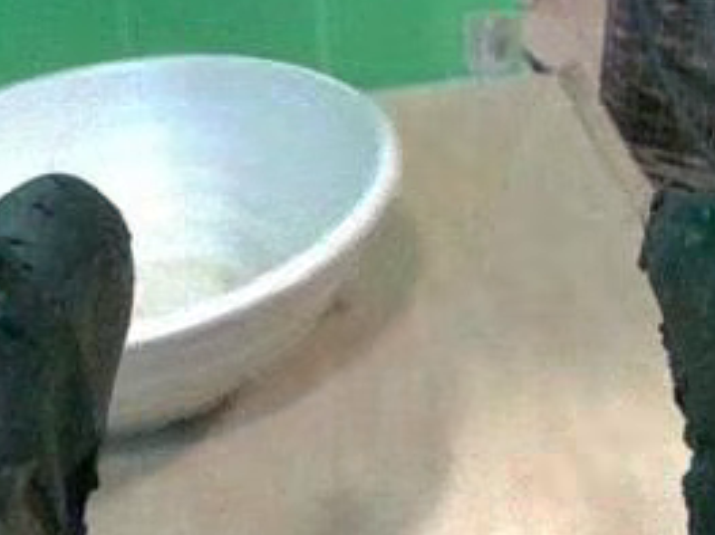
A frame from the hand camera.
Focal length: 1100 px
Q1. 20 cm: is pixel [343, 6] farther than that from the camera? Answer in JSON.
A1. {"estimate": true}

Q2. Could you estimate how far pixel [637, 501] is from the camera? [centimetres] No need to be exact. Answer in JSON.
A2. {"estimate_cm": 28}

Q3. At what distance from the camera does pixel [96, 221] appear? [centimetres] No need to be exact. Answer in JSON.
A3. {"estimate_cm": 9}

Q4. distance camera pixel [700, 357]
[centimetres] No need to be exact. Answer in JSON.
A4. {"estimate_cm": 9}

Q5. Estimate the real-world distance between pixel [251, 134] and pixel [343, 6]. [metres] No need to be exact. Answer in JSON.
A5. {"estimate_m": 0.12}

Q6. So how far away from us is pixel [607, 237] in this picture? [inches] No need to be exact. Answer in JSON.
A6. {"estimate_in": 14}

